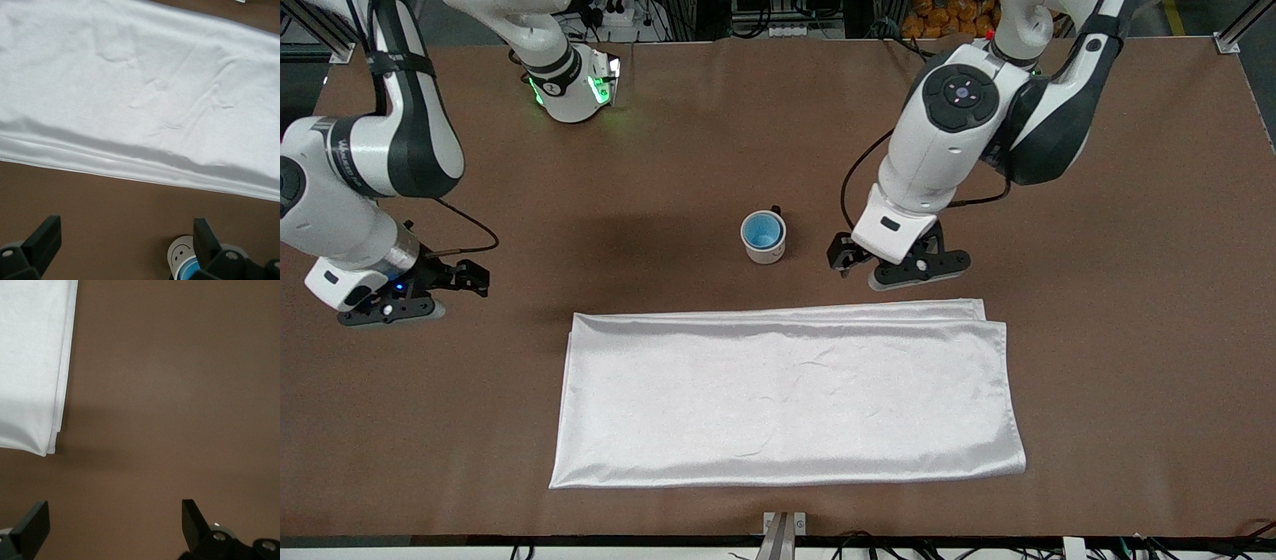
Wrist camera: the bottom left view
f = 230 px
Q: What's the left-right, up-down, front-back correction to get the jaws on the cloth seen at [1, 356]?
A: I'd say 19.2 centimeters left, 13.9 centimeters up and 20.9 centimeters forward.
